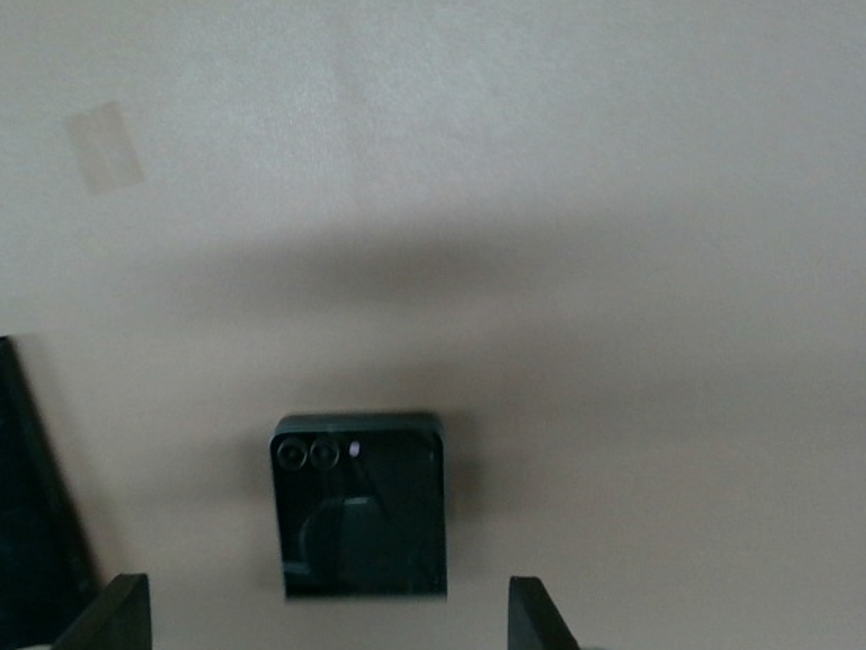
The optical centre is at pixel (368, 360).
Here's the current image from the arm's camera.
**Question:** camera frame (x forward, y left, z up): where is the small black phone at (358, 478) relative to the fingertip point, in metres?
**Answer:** (0.073, -0.006, 0.016)

